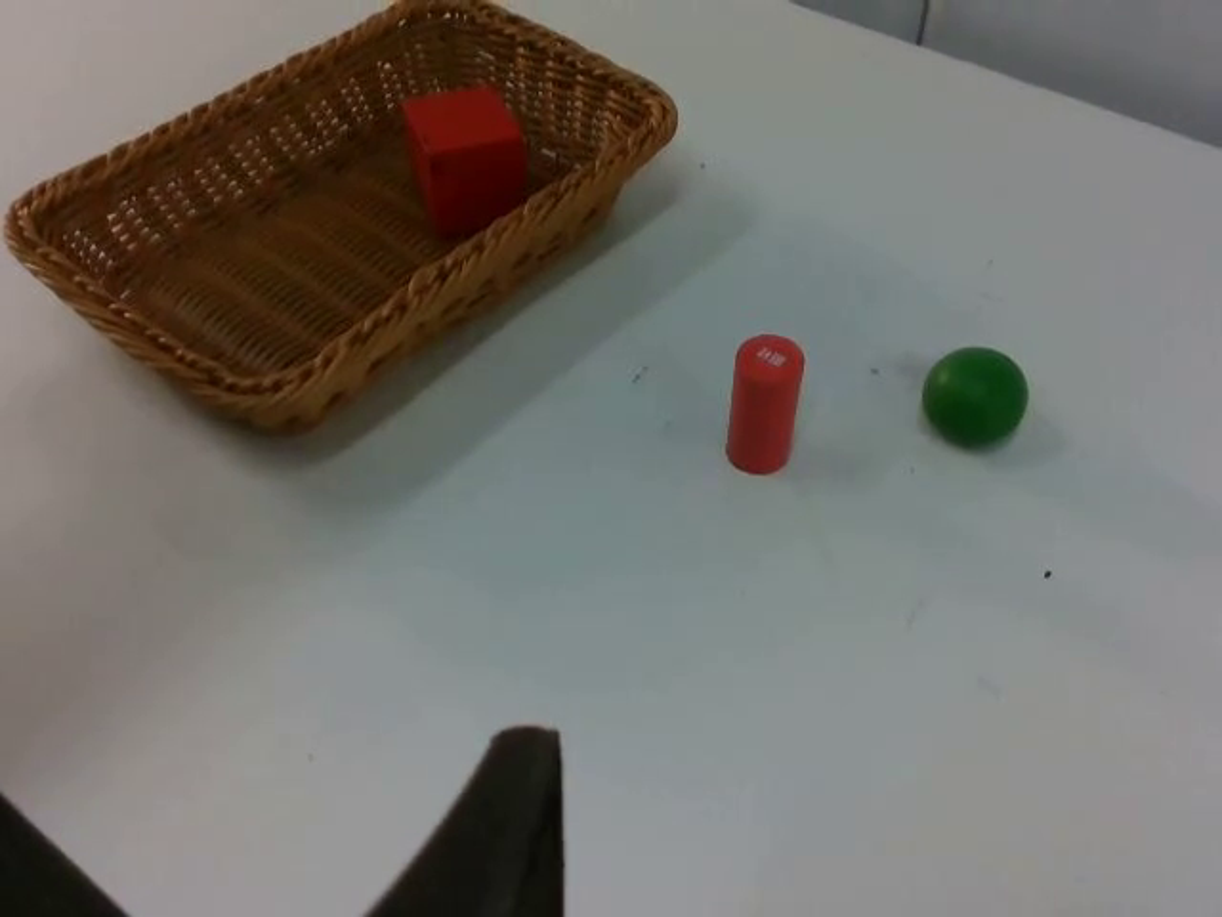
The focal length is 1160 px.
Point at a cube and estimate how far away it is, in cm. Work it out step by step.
Pixel: (464, 134)
Edge pixels: (414, 172), (524, 145)
Apparent span = sqrt((524 - 414)^2 + (172 - 145)^2) = 113 px
Physical span ≈ 5.7 cm
Depth = focal length * physical span / apparent span = 1160 * 5.7 / 113 = 58.5 cm
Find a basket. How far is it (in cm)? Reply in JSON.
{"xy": [249, 247], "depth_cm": 60.4}
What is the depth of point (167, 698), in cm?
44.2
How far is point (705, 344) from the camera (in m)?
0.572
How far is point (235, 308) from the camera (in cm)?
57.1
